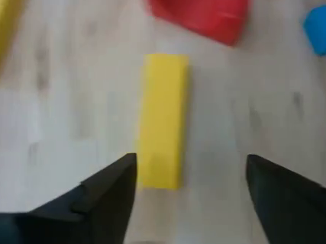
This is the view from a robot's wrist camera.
Query: Which is further off, the point at (267, 170) or the yellow block seen at (163, 118)? Reply in plain English.
Result: In terms of distance to the camera, between the point at (267, 170) and the yellow block seen at (163, 118) the larger belongs to the yellow block seen at (163, 118).
Query: How far is the point at (199, 212) from where the picture was taken, in centimeters? Reply in plain English.
Result: Measured from the camera, the point at (199, 212) is 14.0 cm away.
Query: Say the depth of the point at (276, 47). Use centimeters. Reply in plain English.
Result: From the lens, the point at (276, 47) is about 14.9 cm away.
